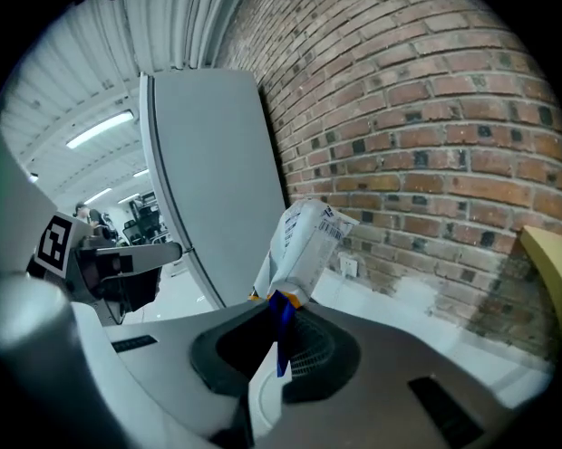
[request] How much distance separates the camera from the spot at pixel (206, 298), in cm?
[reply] about 55.0 cm
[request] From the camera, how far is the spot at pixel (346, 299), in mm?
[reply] about 601 mm
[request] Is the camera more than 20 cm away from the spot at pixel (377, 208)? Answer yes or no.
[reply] yes
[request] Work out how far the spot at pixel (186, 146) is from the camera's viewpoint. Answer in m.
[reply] about 0.437 m
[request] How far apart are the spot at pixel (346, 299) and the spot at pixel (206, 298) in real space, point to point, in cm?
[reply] about 69.5 cm
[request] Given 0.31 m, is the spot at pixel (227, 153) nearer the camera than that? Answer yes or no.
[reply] no
